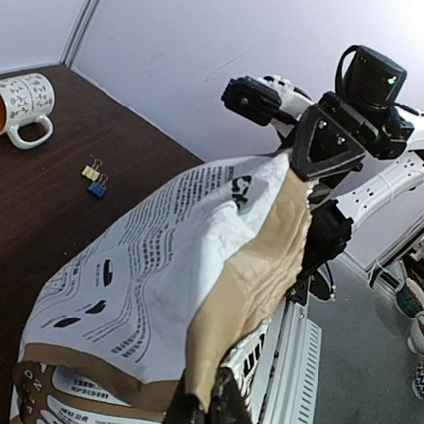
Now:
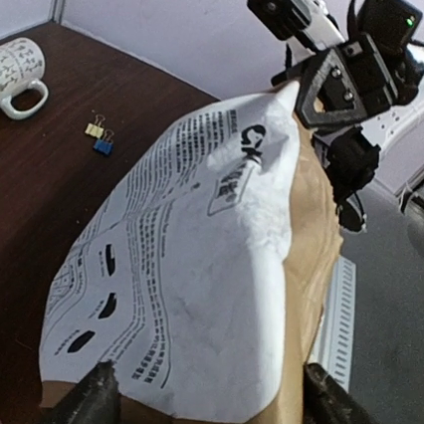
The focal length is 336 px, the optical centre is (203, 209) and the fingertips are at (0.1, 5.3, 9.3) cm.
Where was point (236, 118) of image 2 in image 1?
[233, 173]
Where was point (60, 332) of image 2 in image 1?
[47, 315]
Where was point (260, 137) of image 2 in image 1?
[246, 185]
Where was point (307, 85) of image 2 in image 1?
[298, 144]
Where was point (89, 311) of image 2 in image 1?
[76, 306]
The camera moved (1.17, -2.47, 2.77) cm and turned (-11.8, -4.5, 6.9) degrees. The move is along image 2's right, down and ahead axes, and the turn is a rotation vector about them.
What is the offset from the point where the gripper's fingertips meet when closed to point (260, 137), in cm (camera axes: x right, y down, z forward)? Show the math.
In image 1: (246, 185)
Lens distortion: small
With the camera's turn undone = (246, 185) rotated by (11.8, 4.5, -6.9) degrees = (268, 106)
Shift in y = 106 − 137 = -31 px
Pixels from centre = 106 − 209 = -103 px
Depth = (focal length × move down − pixels from centre × move ahead) ÷ shift = (336 × (-2.47) − (-103) × 2.77) ÷ (-31) = (-829.92 − (-285.31)) ÷ (-31) = -544.61 ÷ (-31) = 17.6 cm
Right of the camera = (x − centre x) × depth ÷ focal length = (260 − 203) × 17.6 ÷ 336 = 3.0 cm
Down from the camera = (y − centre y) × depth ÷ focal length = (137 − 209) × 17.6 ÷ 336 = -3.8 cm
Offset = (right, down, depth) − fingertips = (3.0, -3.8, 17.6) − (0.1, 5.3, 9.3) = (2.9, -9.1, 8.3) cm
Between the fingers? no
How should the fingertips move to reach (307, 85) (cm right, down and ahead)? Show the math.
In image 1: (298, 144)
Lens distortion: too large to triangulate
Depth ≈ 22.2 cm
Right of the camera ≈ 7.4 cm
Down from the camera ≈ -8.9 cm
Offset = (right, down, depth) − fingertips = (7.4, -8.9, 22.2) − (0.1, 5.3, 9.3) = (7.3, -14.2, 12.9) cm
Between the fingers? no
